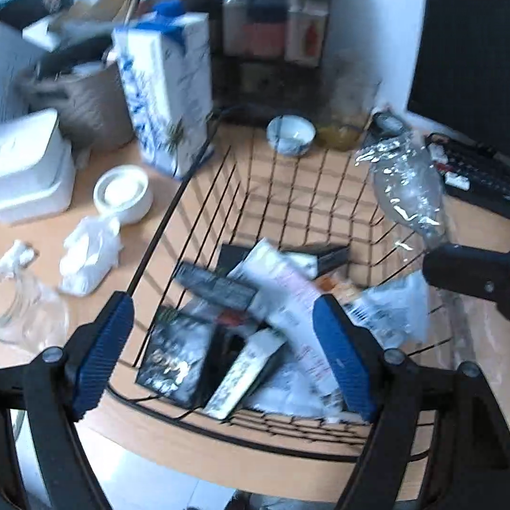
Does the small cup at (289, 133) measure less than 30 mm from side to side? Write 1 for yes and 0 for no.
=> 0
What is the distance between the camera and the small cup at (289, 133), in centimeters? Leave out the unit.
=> 38.6
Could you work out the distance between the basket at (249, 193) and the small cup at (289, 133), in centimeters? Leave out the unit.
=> 10.7
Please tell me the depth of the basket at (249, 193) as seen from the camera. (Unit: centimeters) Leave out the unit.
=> 36.1
